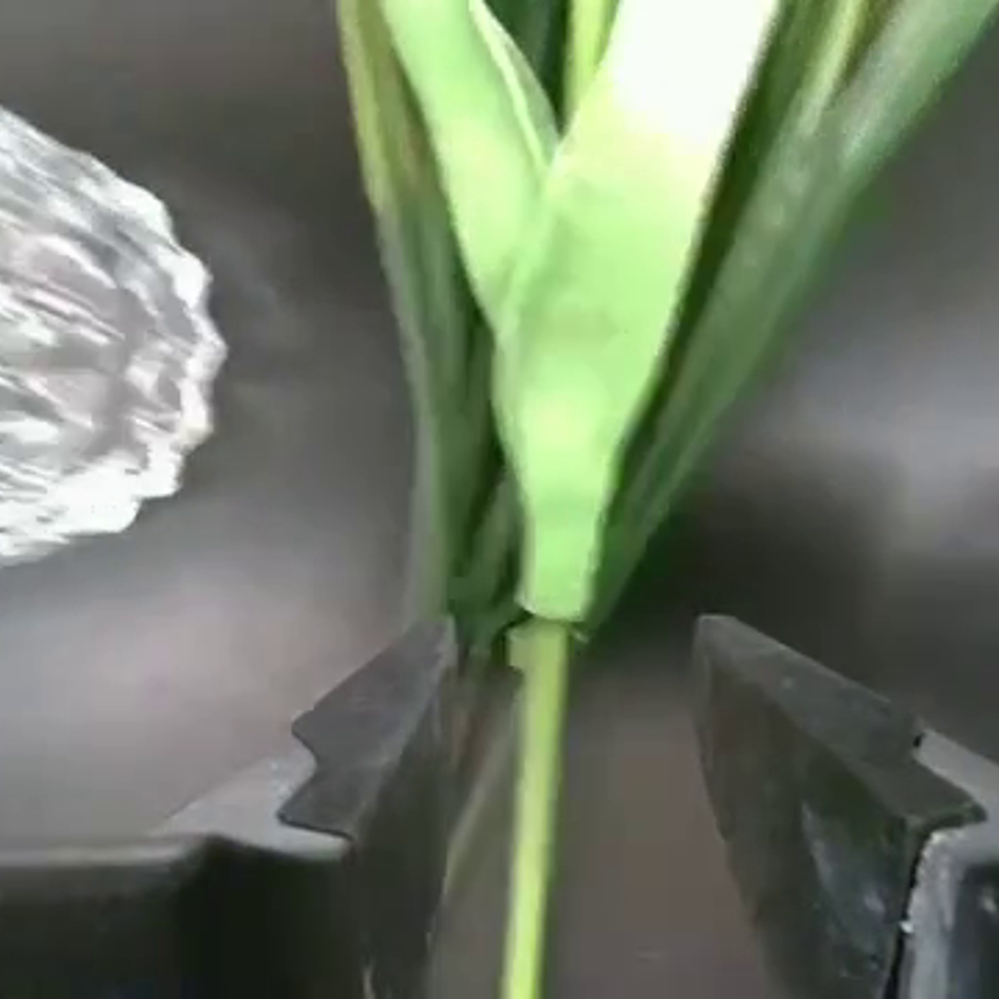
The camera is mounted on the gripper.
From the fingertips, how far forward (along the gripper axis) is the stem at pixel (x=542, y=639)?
23 mm.
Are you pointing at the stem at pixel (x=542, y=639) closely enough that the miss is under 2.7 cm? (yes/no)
Yes.
